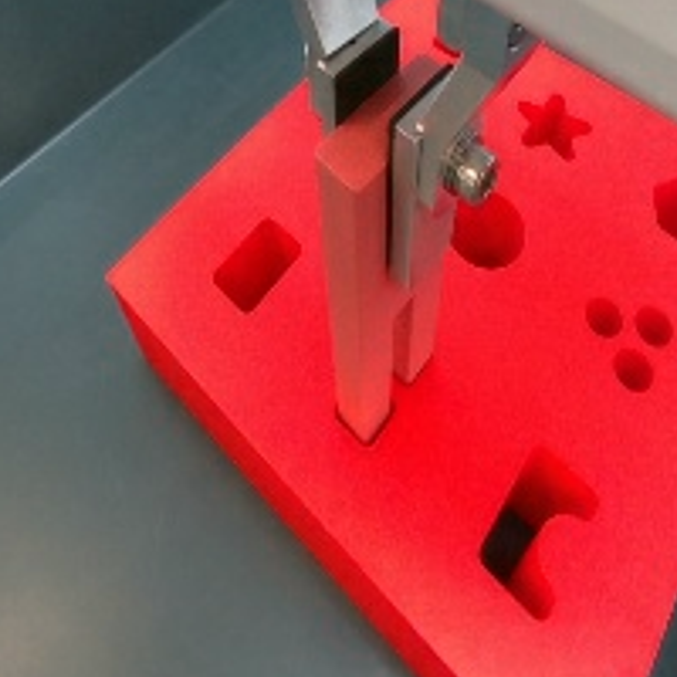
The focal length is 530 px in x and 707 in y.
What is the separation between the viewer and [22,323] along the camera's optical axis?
0.28 meters

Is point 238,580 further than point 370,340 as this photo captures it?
Yes

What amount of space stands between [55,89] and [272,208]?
183 mm

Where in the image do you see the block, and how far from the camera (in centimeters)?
[665, 445], 18.7 centimeters

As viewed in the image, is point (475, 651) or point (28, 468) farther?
point (28, 468)

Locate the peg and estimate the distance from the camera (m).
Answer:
(377, 275), 0.145 m

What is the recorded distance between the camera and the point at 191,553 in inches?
9.01

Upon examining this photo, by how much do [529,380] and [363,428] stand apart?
0.07m

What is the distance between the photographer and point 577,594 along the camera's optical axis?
16.8 cm

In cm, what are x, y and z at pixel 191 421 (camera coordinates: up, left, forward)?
(-3.0, 7.0, 25.5)

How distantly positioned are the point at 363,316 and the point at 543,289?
104mm

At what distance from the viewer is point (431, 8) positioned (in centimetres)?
30.4

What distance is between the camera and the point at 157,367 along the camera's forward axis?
0.850 ft

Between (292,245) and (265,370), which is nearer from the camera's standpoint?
(265,370)

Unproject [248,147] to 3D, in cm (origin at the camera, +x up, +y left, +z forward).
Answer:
(7.0, 4.4, 25.9)

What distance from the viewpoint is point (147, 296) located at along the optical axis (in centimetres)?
22.4

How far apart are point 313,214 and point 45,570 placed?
162 mm

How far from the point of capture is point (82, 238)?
1.000ft

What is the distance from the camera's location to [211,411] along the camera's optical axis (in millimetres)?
217
